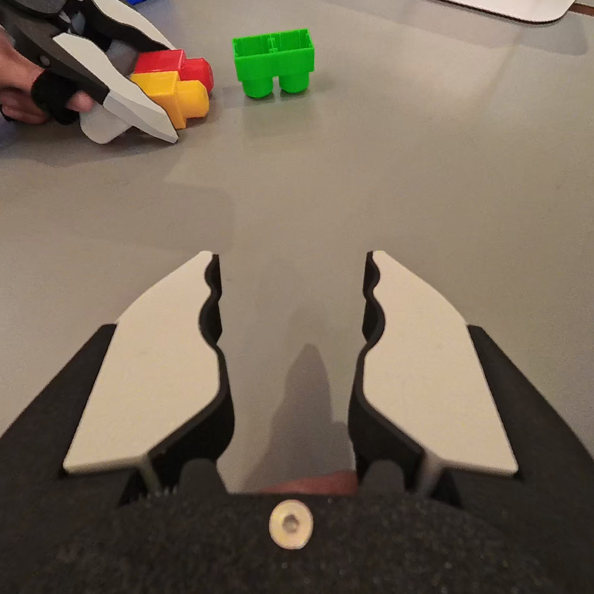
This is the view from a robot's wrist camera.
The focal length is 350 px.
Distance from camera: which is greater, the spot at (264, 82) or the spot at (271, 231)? The spot at (264, 82).
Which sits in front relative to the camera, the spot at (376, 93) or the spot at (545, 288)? The spot at (545, 288).
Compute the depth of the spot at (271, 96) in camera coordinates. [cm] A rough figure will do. Roughly 30 centimeters.
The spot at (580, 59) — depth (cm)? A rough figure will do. Roughly 31 centimeters.
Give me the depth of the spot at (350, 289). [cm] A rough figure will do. Roughly 21 centimeters.
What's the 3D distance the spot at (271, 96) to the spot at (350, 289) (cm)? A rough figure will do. Roughly 20 centimeters.
